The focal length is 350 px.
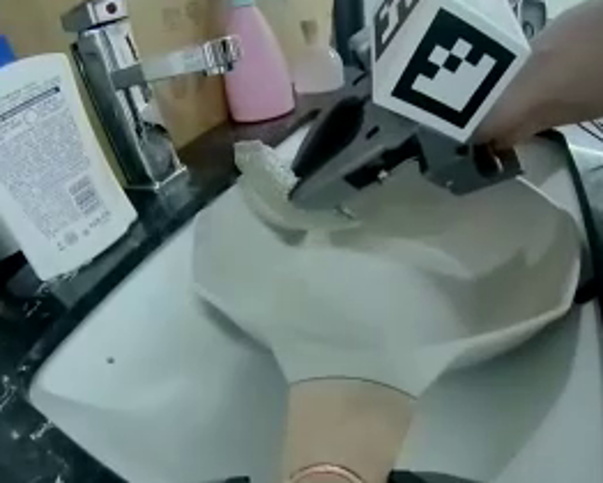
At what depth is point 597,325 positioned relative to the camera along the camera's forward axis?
0.487 feet

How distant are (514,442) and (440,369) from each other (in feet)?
0.148

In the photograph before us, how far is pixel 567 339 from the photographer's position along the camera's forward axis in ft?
0.486

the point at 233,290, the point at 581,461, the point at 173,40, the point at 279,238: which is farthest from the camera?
the point at 173,40

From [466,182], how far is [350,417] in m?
0.179

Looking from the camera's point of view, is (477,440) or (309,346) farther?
(309,346)

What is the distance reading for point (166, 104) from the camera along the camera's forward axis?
38.7 cm

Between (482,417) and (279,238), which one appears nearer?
(482,417)

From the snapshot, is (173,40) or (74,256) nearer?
(74,256)

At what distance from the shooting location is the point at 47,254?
0.221m

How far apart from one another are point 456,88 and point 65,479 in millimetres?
273

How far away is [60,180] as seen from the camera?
215 millimetres

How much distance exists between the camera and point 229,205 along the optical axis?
302mm

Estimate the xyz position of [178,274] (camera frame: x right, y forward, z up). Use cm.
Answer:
(-8.9, 24.5, -2.2)

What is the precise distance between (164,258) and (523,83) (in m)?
0.276

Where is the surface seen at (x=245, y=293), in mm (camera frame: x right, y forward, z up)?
(-35, 213, -32)

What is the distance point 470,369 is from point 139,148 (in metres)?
0.307

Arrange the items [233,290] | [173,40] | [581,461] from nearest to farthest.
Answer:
[581,461], [233,290], [173,40]

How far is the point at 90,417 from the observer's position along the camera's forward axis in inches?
6.11

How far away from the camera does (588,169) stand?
265mm

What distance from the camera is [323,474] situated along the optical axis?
0.091 meters

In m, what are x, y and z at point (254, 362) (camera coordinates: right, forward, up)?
(-0.025, 0.175, -0.063)

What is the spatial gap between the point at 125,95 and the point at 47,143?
94 mm
